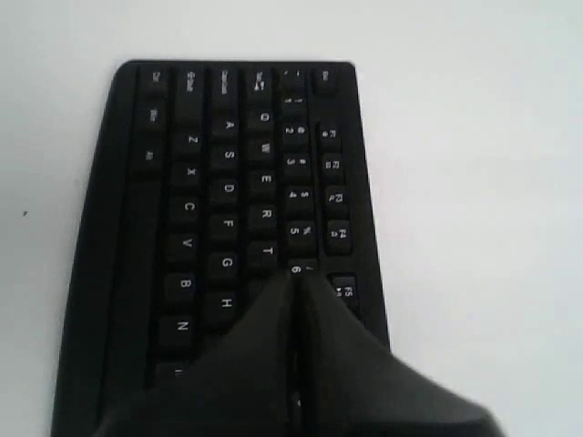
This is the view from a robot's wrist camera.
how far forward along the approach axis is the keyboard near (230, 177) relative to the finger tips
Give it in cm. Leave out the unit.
12.0

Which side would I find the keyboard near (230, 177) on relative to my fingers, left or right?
left

